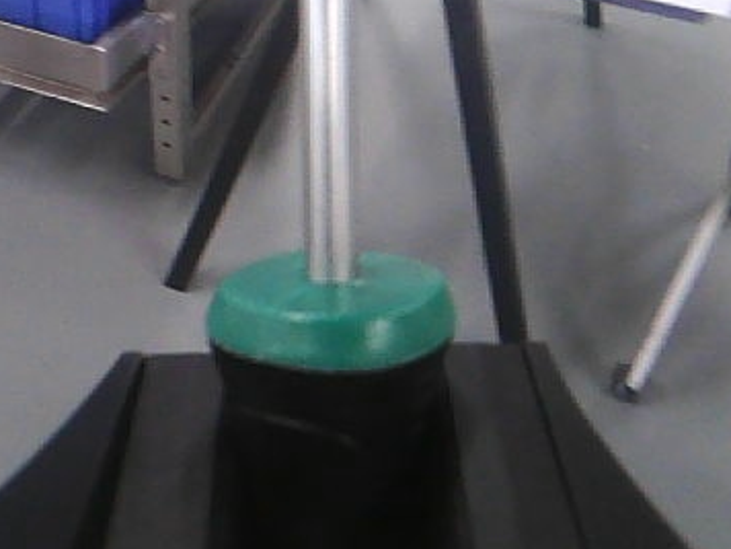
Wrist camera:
From where the picture was taken, the spot at (54, 457) is about 0.1 m away.
Going straight from the spot at (629, 270) to the spot at (635, 107) covers 0.5 m.
When the spot at (635, 107) and the spot at (629, 270) are compared by camera distance, the farther is the spot at (635, 107).
Between the spot at (487, 420) and the spot at (452, 227), the distance is 1.7 m.
Of the spot at (569, 46) and the spot at (204, 543), the lower depth value goes to the spot at (204, 543).
The direct distance between the spot at (204, 543) and the spot at (569, 46) works out to 2.2 m.
